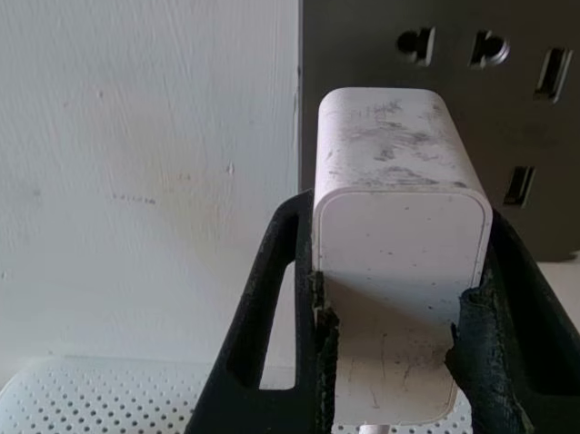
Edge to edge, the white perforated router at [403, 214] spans 1.2 in.
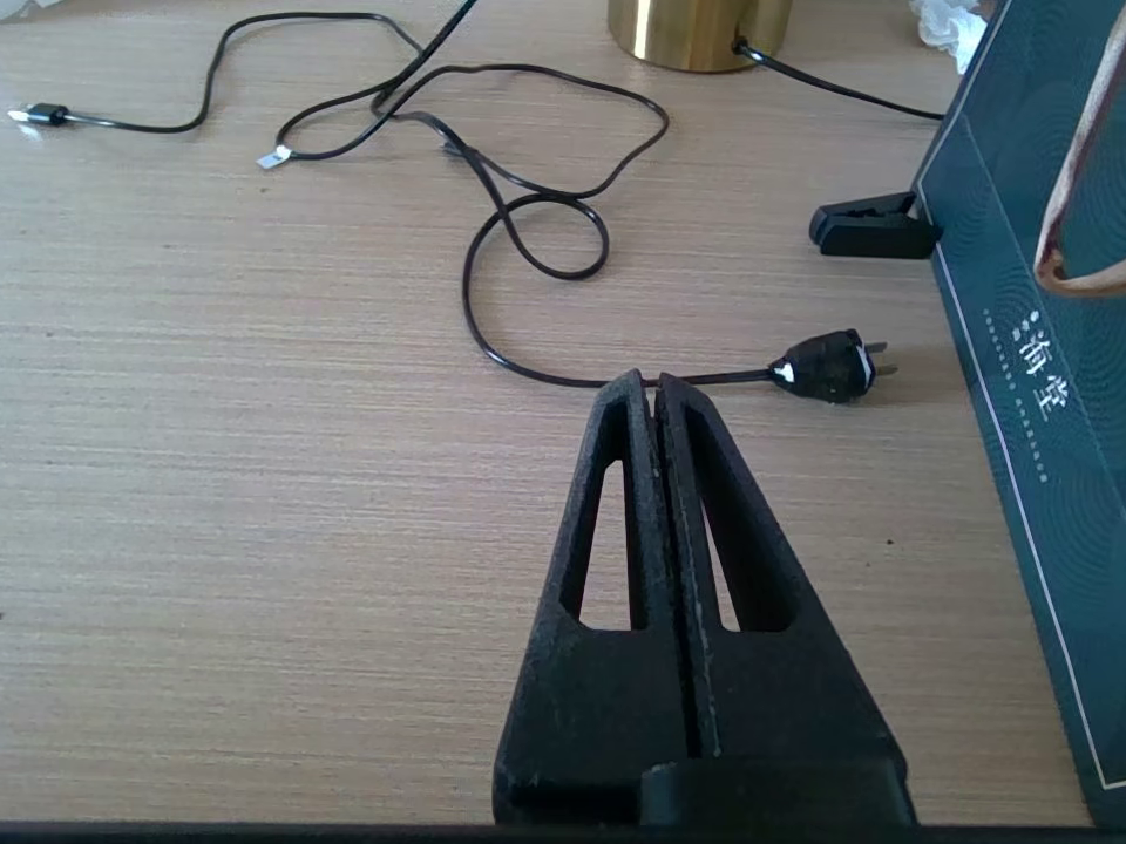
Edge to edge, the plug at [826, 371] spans 1.4 in.
